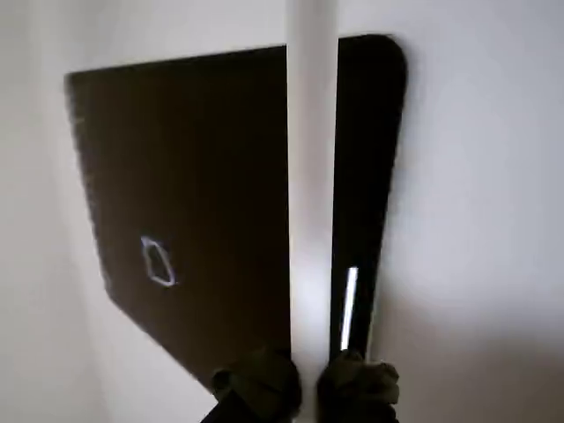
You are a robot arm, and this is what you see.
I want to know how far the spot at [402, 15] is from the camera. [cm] 7.6 cm
